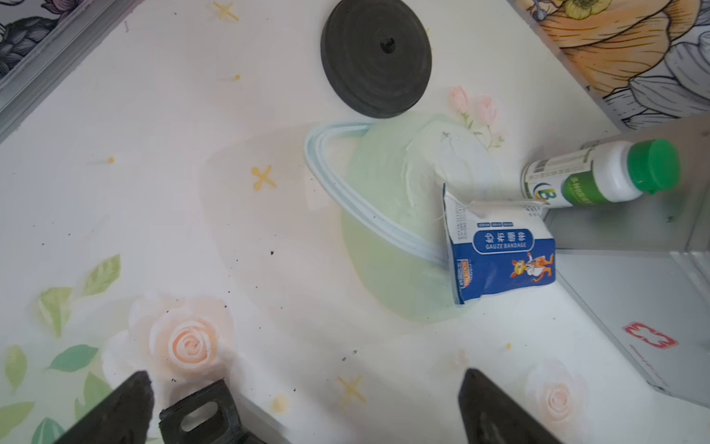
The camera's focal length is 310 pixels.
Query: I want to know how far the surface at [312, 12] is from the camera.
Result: About 11.3 inches from the camera.
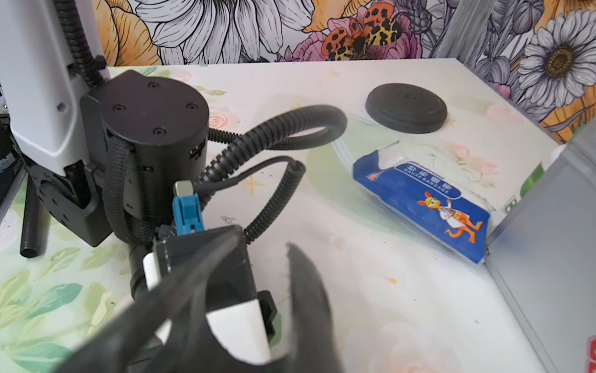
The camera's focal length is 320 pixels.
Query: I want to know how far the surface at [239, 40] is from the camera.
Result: About 24.6 inches from the camera.
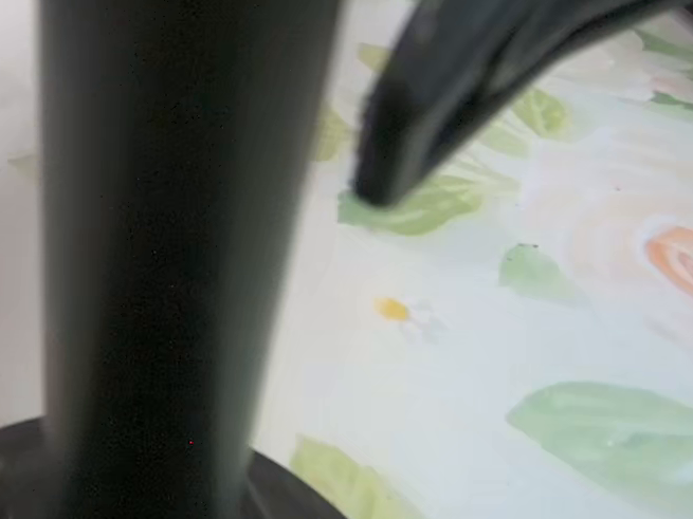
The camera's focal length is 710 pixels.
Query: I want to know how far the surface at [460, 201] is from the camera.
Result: About 9.8 inches from the camera.
